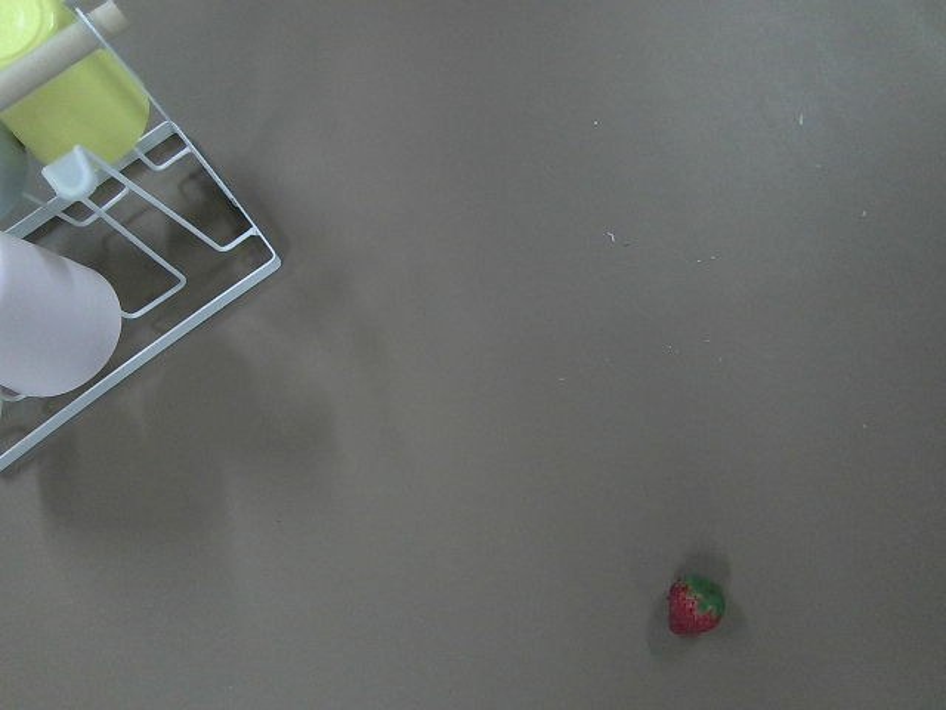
The strawberry located at <695, 599> — how wide is it in reality, in millimeters? Tell me briefly.
31mm, roughly.
